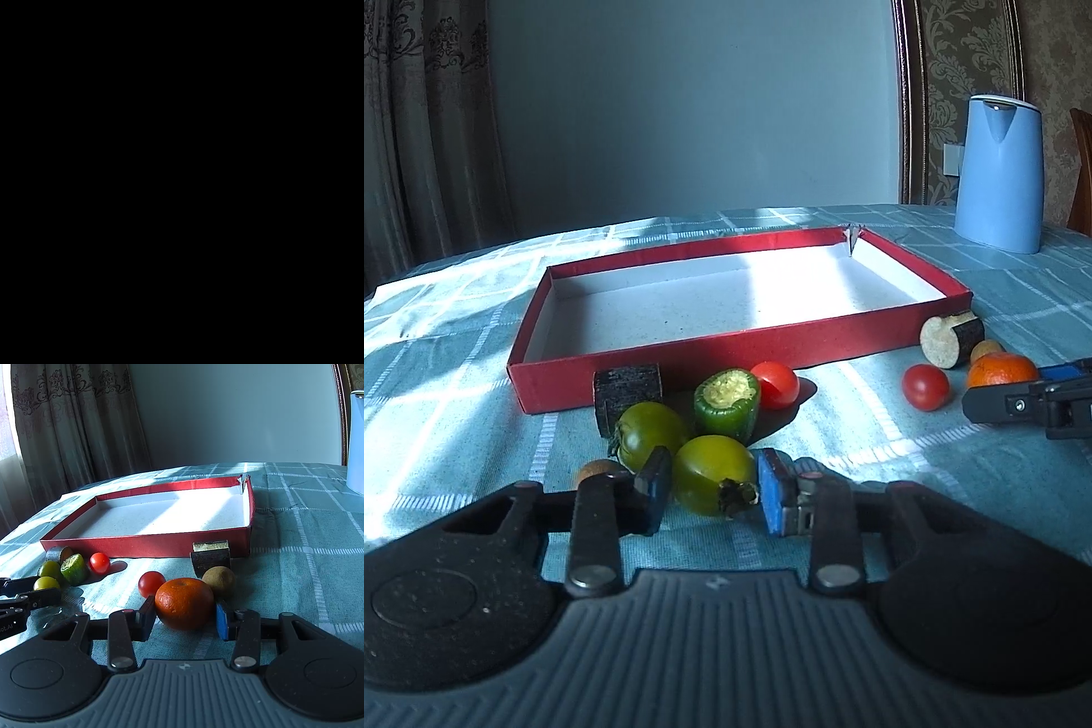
[request] What depth would a depth sensor at the camera report for the tray at (144, 546)? [cm] Reply in plain English.
[reply] Somewhere near 24 cm.
[request] Is the spot at (199, 628) located more distant from the camera compared to the spot at (48, 437)?
[reply] no
[request] what depth is the spot at (137, 517) at
[cm] Reply in plain English.
[reply] Roughly 35 cm from the viewpoint.
[request] Say the depth of the spot at (324, 488). [cm] Reply in plain English.
[reply] Roughly 35 cm from the viewpoint.
[request] Which has the lower depth value, the spot at (220, 539) or the spot at (172, 657)? Reply in plain English.
[reply] The nearer one is the spot at (172, 657).
